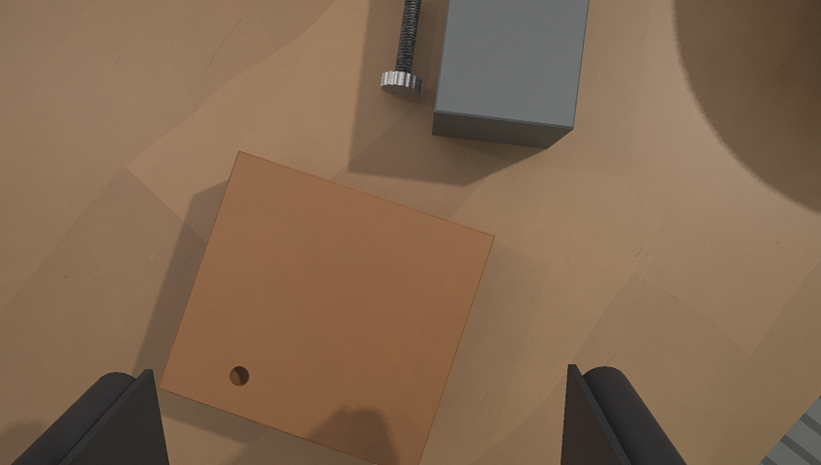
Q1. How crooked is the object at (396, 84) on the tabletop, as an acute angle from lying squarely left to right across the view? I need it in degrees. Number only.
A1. 82

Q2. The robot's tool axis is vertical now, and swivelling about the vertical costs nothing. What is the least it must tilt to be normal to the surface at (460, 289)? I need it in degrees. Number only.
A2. 0

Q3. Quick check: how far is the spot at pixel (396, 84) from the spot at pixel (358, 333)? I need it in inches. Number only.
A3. 3

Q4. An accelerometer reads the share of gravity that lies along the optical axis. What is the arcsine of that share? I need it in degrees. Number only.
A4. 88

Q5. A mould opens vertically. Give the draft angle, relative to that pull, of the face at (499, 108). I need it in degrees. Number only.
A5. 90

